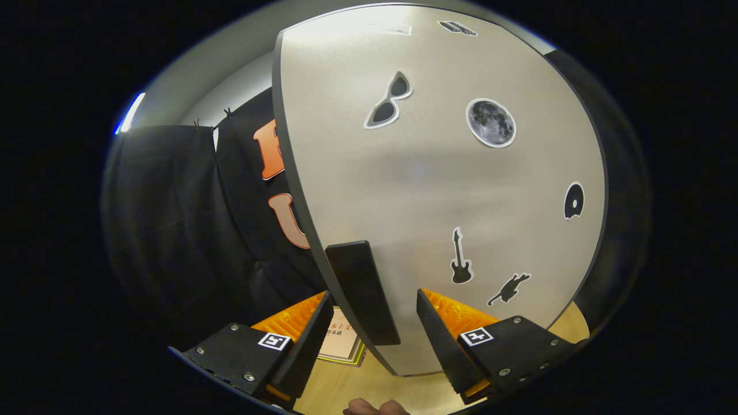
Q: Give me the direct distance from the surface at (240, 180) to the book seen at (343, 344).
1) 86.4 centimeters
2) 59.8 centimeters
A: 1) 86.4 centimeters
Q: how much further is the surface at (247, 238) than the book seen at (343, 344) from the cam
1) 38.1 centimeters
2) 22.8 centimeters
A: 1) 38.1 centimeters
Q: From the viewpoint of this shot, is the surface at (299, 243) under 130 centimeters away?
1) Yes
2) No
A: 1) Yes
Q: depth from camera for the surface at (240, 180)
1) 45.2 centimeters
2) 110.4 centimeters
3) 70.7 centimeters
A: 3) 70.7 centimeters
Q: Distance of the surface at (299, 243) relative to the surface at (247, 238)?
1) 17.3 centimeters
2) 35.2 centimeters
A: 2) 35.2 centimeters
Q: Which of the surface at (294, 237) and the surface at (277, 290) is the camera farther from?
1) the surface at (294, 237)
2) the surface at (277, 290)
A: 2) the surface at (277, 290)
